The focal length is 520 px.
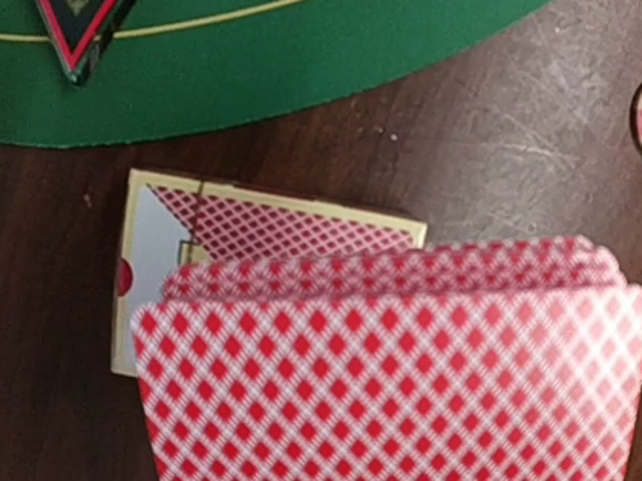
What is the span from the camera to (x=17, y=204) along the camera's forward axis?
164 mm

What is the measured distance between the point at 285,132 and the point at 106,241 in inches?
2.81

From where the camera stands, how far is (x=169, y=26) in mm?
155

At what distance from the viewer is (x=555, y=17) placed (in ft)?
0.527

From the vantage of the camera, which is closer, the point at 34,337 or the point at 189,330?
the point at 189,330

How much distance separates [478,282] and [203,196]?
0.104 m

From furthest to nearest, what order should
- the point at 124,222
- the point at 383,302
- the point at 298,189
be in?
the point at 298,189 → the point at 124,222 → the point at 383,302

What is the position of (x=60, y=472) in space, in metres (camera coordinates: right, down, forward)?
(-0.111, 0.094, 0.183)

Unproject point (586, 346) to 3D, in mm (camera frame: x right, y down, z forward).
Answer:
(31, 13, 54)

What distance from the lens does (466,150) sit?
0.168 metres

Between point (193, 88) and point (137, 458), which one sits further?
point (137, 458)

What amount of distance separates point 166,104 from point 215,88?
1.7 centimetres

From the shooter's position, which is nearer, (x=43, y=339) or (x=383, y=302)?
(x=383, y=302)

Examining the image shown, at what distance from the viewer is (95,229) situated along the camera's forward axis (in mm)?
167

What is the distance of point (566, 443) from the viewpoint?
5.6cm

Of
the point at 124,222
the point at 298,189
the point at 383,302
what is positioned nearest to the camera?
the point at 383,302

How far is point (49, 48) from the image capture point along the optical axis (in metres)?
0.153

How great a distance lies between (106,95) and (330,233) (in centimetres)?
8.8

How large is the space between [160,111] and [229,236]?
49 millimetres

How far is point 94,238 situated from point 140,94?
0.051 m

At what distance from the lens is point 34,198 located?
0.538 feet

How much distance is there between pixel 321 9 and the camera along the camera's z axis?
156 millimetres

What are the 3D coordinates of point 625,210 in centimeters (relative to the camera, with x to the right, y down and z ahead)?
(11.7, -1.2, 17.5)
